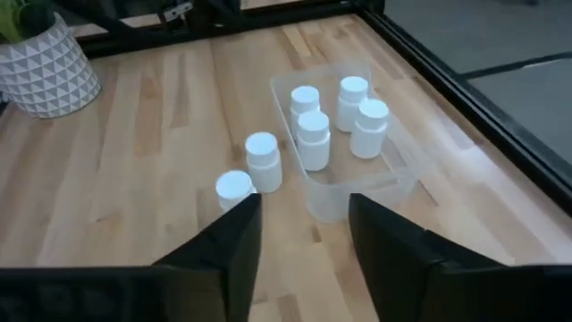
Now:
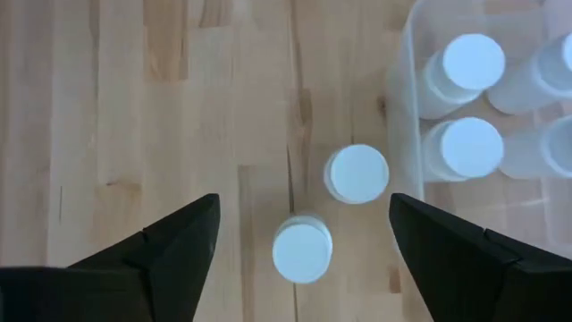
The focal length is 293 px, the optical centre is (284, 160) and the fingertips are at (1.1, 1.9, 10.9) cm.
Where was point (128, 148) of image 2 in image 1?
[116, 196]
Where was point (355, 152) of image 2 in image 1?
[257, 137]
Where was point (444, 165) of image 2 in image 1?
[302, 130]
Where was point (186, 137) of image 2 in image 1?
[158, 182]
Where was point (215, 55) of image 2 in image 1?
[180, 139]
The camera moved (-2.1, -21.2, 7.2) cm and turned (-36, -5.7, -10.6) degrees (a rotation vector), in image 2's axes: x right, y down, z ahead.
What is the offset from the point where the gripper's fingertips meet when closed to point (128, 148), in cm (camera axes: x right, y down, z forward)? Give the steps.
In image 1: (116, 196)
Lens distortion: small
With the camera's turn undone = (116, 196) rotated by (36, 5.7, 10.6) degrees = (144, -33)
Disparity in y = -33 - 148 = -181 px
Pixels from centre = -33 - 160 = -193 px
Depth = (focal length * move down - pixels from centre * move ahead) / disparity = (293 * (-21.2) - (-193) * 7.2) / (-181) = (-6211.6 - (-1389.6)) / (-181) = -4822 / (-181) = 26.6 cm
Right of the camera ≈ -14.4 cm
Down from the camera ≈ -1.0 cm
From the fingertips = (right, down, depth) - fingertips = (-14.4, -1.0, 26.6) - (1.1, 1.9, 10.9) = (-15.5, -2.9, 15.7) cm
Between the fingers? no
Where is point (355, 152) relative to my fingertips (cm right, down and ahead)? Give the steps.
In image 1: (257, 137)
Lens distortion: small
With the camera's turn undone = (257, 137) rotated by (36, 5.7, 10.6) degrees = (311, -92)
Disparity in y = -92 - 152 = -244 px
Pixels from centre = -92 - 160 = -252 px
Depth = (focal length * move down - pixels from centre * move ahead) / disparity = (293 * (-21.2) - (-252) * 7.2) / (-244) = (-6211.6 - (-1814.4)) / (-244) = -4397.2 / (-244) = 18.0 cm
Right of the camera = (x - centre x) * depth / focal length = (355 - 284) * 18.0 / 293 = 4.4 cm
Down from the camera = (y - centre y) * depth / focal length = (152 - 160) * 18.0 / 293 = -0.5 cm
From the fingertips = (right, down, depth) - fingertips = (4.4, -0.5, 18.0) - (1.1, 1.9, 10.9) = (3.3, -2.4, 7.1) cm
Between the fingers? no
